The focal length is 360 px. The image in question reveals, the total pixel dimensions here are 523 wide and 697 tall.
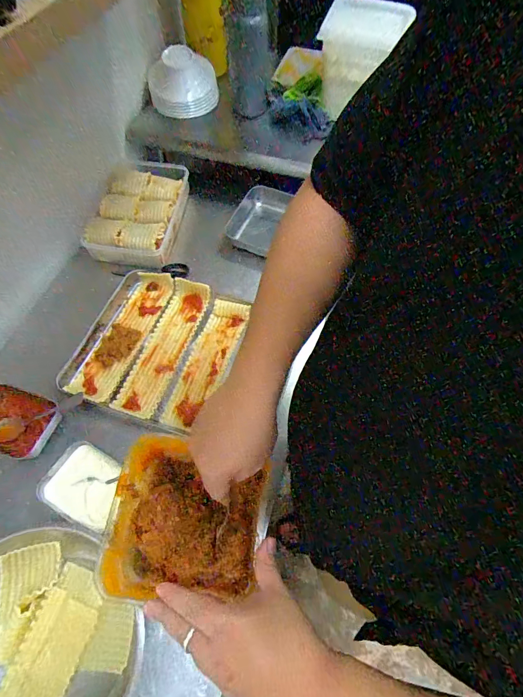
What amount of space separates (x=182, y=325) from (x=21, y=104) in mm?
486

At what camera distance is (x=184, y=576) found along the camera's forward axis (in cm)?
43.4

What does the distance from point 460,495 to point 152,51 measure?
905 mm

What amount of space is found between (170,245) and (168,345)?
229 millimetres

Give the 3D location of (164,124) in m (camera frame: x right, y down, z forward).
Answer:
(-0.225, -0.521, 0.840)

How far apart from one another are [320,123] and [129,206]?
52.1 cm

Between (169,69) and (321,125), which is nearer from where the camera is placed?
(169,69)

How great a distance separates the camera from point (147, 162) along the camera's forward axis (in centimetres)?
85.3

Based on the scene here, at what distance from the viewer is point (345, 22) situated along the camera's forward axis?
2.381 feet

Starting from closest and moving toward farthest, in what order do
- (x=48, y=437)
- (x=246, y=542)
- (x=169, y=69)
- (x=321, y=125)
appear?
(x=246, y=542) < (x=48, y=437) < (x=169, y=69) < (x=321, y=125)

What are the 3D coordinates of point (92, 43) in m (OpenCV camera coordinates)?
(-0.287, -0.519, 0.615)

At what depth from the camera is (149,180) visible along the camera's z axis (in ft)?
2.806

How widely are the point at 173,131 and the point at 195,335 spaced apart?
1.597ft

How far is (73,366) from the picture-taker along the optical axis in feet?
2.198

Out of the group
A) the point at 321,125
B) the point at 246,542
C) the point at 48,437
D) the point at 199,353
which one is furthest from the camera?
the point at 321,125

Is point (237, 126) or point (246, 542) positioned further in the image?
point (237, 126)

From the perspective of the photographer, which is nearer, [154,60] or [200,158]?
[154,60]

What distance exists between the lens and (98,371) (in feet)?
2.203

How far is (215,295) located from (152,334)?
15.0cm

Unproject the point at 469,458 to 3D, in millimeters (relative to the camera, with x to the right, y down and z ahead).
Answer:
(215, 113, 374)

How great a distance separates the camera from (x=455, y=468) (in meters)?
0.377

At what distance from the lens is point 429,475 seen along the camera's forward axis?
38.6 cm

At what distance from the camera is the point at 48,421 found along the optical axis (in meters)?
0.599
